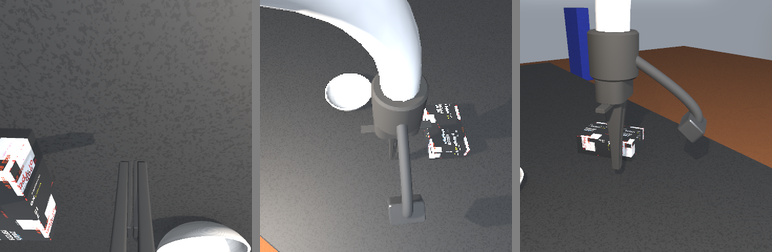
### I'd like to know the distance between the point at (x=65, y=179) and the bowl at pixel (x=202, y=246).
Roughly 22.6 cm in a straight line.

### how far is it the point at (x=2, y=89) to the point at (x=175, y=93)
They're about 11.2 cm apart.

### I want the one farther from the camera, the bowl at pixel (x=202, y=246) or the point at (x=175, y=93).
The more distant is the bowl at pixel (x=202, y=246).

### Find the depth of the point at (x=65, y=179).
That's 20.6 cm.

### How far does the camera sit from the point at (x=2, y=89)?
About 13.7 cm.

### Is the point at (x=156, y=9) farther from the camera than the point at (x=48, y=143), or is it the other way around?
It would be the point at (x=48, y=143).

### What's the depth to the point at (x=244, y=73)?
Approximately 12.3 cm.

